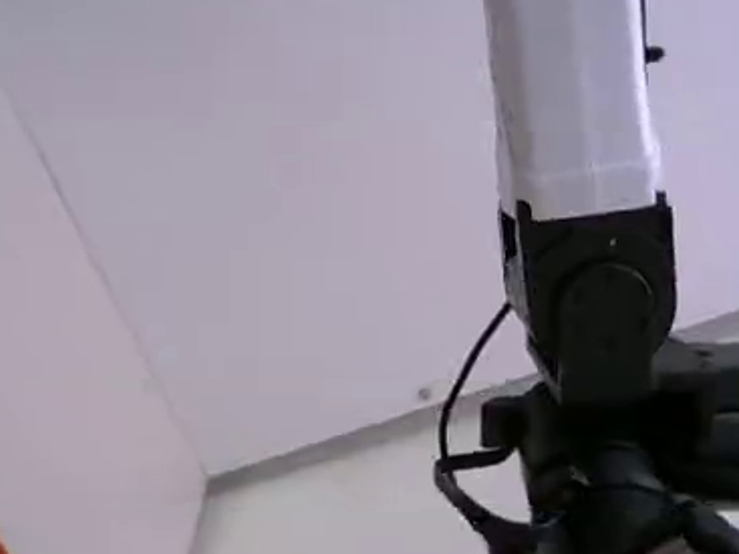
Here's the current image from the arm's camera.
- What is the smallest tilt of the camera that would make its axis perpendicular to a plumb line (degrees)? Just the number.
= 4
